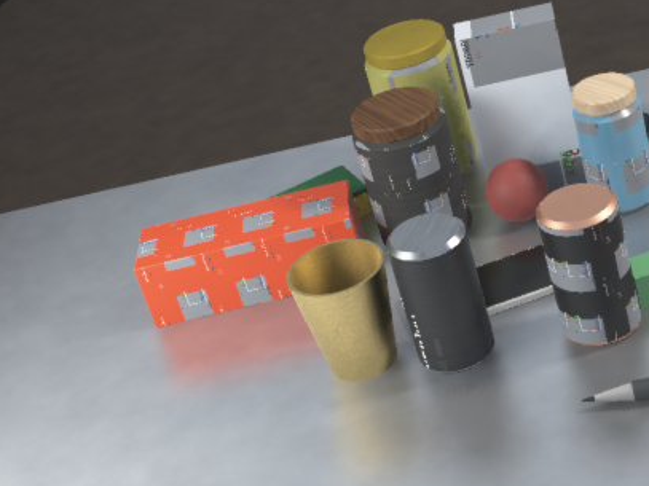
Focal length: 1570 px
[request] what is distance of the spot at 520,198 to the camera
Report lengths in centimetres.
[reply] Roughly 144 centimetres
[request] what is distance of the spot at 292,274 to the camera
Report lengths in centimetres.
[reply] Roughly 132 centimetres
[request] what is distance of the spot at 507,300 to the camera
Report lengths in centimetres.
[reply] Roughly 136 centimetres
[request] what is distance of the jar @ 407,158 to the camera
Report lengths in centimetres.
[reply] Roughly 141 centimetres
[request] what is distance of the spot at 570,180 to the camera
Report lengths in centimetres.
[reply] Roughly 150 centimetres
